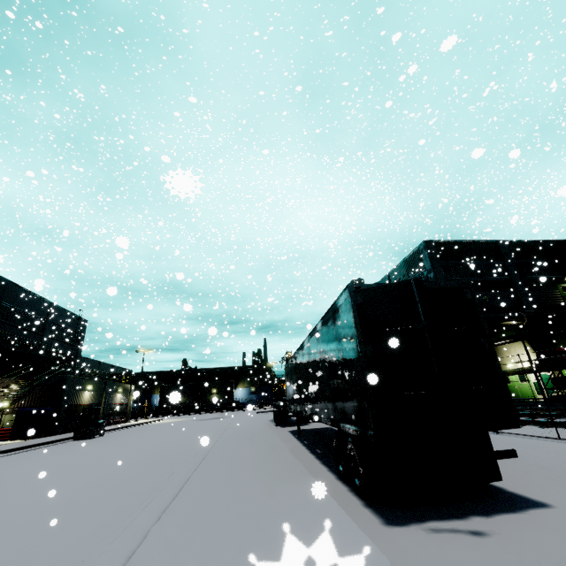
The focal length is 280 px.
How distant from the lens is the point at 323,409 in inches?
333

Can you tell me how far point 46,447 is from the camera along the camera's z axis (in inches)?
683

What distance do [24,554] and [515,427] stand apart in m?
7.83

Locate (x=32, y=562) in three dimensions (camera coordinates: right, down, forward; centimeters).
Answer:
(-321, 359, 362)

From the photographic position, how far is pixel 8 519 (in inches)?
208

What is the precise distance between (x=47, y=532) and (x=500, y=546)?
21.6 ft

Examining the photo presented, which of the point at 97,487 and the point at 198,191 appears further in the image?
the point at 97,487

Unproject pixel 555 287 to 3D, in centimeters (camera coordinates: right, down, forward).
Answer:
(2695, 48, 2795)

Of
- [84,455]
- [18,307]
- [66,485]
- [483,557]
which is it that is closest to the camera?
[483,557]

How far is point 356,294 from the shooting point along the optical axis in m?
5.71

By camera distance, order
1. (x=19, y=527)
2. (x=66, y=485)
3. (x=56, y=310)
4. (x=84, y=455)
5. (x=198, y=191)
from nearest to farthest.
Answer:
1. (x=198, y=191)
2. (x=19, y=527)
3. (x=66, y=485)
4. (x=84, y=455)
5. (x=56, y=310)

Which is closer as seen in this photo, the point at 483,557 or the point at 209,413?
the point at 483,557

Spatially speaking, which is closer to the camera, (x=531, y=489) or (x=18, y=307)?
(x=531, y=489)

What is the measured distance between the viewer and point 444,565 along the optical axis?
3246 mm

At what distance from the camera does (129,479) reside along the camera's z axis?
762cm

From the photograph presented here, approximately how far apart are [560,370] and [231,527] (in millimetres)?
22924

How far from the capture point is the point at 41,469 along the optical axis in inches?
404

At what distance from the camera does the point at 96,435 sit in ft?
78.3

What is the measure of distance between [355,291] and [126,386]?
42896 mm

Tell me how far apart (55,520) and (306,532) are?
444 centimetres

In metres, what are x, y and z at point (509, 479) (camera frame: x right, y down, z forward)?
(4.78, 4.15, 5.96)

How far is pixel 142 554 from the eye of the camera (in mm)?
3029

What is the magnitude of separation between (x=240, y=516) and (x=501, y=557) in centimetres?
318
